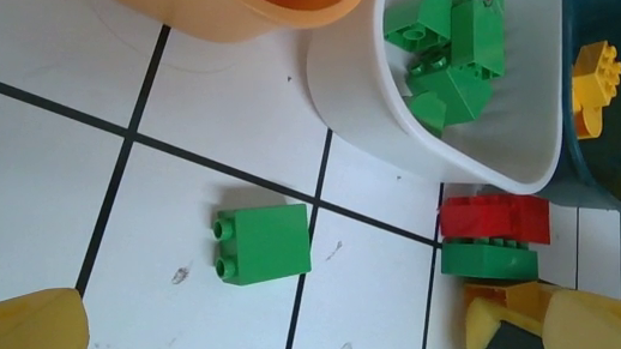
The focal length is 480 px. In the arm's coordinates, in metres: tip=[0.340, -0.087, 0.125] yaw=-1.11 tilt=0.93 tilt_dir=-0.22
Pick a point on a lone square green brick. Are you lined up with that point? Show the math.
Lone square green brick: pixel (263, 244)
Where the gripper would land if lowered straight down: (120, 279)
Error right in the picture: about 0.055 m
Error up in the picture: about 0.013 m
Picture right, in the arm's axes = (cos(yaw), sin(yaw)) = (cos(-1.11), sin(-1.11)) = (0.445, -0.896)
Picture up, in the arm's axes = (-sin(yaw), cos(yaw)) = (0.896, 0.445)
Move = error right * picture right + error up * picture up = 0.055 * (0.445, -0.896) + 0.013 * (0.896, 0.445) = (0.036, -0.043) m
New position = tip + move = (0.340, -0.087) + (0.036, -0.043) = (0.376, -0.130) m
Length of the move = sqrt(0.036^2 + (-0.043)^2) = 0.056 m
Lined up (within 0.02 m)? 0.056 >= 0.02, so no
